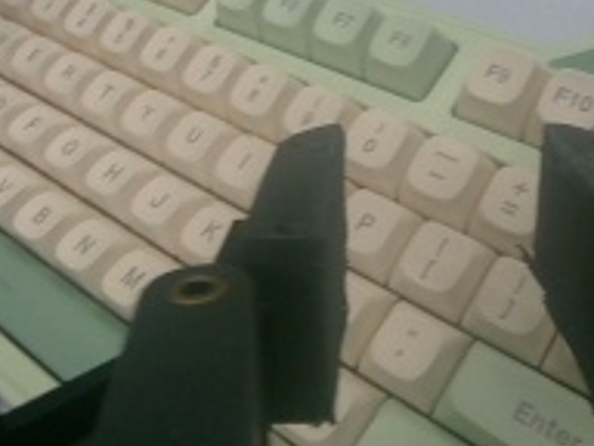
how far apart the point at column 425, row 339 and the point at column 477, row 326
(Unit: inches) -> 0.4 in or so.
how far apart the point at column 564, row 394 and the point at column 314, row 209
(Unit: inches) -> 2.6 in or so.
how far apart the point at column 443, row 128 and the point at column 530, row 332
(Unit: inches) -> 2.2 in or so.
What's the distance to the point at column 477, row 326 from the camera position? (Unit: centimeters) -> It's 13.2 cm away.
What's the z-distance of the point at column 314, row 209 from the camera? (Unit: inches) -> It's roughly 3.3 in from the lens.
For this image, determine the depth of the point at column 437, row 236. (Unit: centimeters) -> Its depth is about 14.0 cm.
